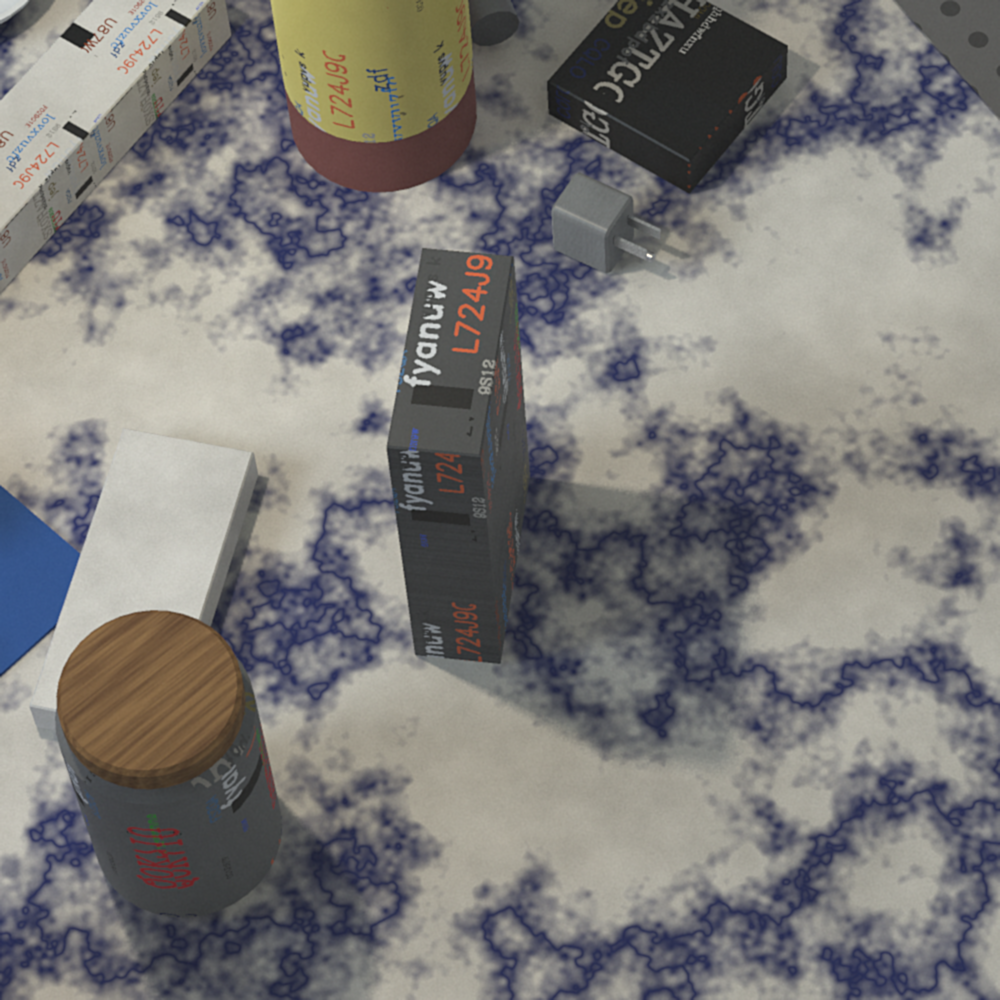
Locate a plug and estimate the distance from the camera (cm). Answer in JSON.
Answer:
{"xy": [597, 224], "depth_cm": 163.7}

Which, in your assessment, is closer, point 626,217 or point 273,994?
point 273,994

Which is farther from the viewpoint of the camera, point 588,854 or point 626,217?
point 626,217

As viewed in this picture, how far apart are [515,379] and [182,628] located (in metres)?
0.185

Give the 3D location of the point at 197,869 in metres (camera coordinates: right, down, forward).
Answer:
(-0.122, 0.149, 1.470)

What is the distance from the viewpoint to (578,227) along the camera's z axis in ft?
5.385

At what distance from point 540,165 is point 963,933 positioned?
0.426m

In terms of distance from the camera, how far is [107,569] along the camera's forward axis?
5.168 ft

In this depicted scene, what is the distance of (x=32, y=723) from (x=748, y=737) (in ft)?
1.006

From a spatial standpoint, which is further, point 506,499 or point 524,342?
point 524,342

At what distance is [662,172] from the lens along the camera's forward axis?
1.685m

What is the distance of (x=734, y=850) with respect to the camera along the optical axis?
1.519m

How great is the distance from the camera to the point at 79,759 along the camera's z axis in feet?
4.638

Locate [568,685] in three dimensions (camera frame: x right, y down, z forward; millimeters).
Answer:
(29, 79, 1561)

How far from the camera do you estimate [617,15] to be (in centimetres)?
170.5

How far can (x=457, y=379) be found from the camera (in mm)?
1432

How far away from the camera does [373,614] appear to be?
62.29 inches

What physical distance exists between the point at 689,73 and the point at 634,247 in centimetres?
9.9
